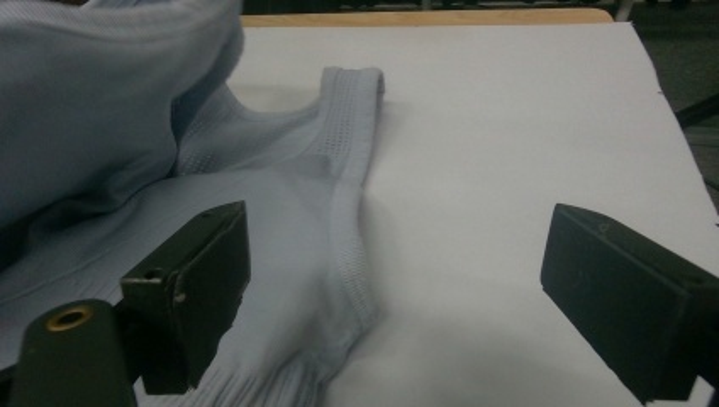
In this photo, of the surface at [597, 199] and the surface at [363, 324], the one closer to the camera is the surface at [363, 324].
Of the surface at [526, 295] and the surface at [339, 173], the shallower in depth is the surface at [526, 295].
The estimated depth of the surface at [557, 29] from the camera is 349 millimeters.
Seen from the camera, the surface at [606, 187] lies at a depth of 209 millimeters.
